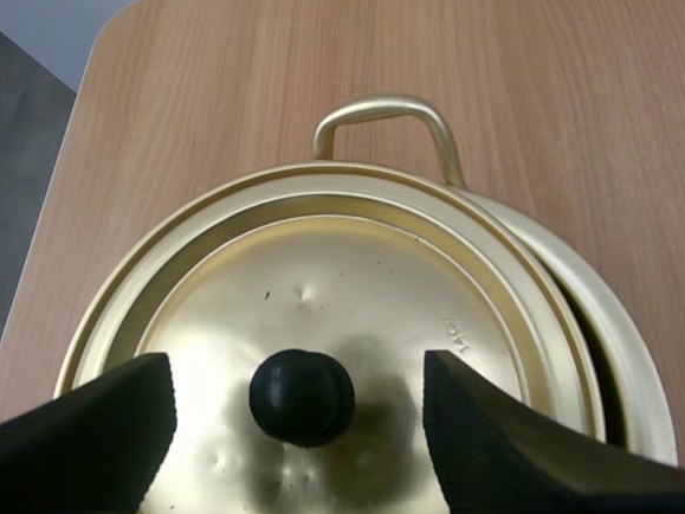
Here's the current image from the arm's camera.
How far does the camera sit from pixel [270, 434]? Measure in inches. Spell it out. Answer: five inches
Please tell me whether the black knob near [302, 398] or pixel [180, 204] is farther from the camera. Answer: pixel [180, 204]
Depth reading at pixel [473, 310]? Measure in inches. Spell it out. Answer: six inches
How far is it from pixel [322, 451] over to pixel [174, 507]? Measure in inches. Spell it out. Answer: two inches
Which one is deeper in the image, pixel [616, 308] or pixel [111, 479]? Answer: pixel [616, 308]
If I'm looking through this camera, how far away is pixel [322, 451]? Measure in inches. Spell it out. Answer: five inches
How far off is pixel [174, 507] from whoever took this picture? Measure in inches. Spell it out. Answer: five inches
